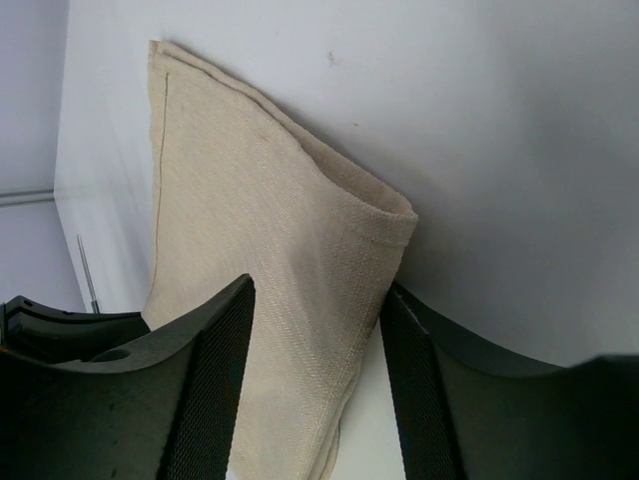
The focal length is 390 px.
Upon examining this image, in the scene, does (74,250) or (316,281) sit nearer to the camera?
(316,281)

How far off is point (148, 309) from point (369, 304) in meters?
0.286

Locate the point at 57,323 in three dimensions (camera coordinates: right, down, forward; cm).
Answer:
(-21.7, 6.9, 31.9)

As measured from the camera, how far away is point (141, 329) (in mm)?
367

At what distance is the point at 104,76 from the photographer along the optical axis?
0.389 metres

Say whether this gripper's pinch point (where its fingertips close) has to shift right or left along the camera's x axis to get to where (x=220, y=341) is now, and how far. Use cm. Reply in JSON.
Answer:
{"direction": "left", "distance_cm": 2.4}

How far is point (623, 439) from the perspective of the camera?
3.5 cm

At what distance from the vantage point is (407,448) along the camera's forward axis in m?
0.105

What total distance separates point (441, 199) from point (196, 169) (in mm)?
166

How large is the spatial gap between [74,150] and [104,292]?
219 millimetres

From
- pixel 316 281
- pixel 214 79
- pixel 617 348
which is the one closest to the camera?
pixel 617 348

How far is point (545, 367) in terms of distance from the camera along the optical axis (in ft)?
0.227

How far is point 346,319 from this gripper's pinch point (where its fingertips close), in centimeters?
1.8

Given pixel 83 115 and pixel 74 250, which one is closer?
pixel 83 115

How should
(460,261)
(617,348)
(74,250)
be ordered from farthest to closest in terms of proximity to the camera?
(74,250), (460,261), (617,348)

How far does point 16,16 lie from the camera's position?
439 mm

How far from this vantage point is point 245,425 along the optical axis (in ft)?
0.790

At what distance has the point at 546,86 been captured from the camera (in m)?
0.100

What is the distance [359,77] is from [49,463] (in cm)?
14.0

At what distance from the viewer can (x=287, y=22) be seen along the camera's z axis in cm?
17.0

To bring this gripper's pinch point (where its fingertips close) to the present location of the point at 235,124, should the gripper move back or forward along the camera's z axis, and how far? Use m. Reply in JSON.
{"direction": "forward", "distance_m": 0.049}

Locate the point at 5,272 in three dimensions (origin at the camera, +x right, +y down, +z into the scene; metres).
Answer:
(-0.635, 0.066, 0.778)

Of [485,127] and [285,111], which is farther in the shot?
[285,111]

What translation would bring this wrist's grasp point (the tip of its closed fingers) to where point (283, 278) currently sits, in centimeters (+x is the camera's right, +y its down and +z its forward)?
(-1.5, 0.0, 3.5)

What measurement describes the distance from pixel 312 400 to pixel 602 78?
157 millimetres

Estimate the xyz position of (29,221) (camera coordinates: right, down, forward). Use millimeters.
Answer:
(-623, -38, 827)

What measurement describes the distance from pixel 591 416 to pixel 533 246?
80 millimetres
